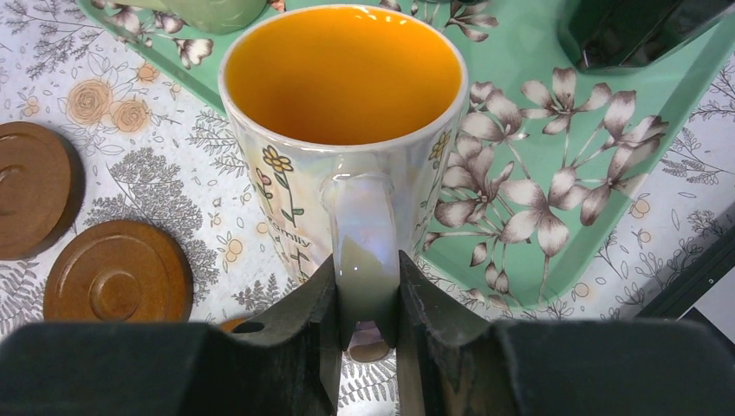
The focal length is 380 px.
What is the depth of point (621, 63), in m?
0.225
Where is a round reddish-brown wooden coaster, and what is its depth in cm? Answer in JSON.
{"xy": [120, 272], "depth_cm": 27.2}
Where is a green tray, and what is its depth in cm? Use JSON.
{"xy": [514, 240], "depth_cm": 24.9}
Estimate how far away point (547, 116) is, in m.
0.259
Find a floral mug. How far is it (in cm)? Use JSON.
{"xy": [347, 191], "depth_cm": 11.2}
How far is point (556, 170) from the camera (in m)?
0.253
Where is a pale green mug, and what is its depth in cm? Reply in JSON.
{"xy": [215, 21], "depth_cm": 27.9}
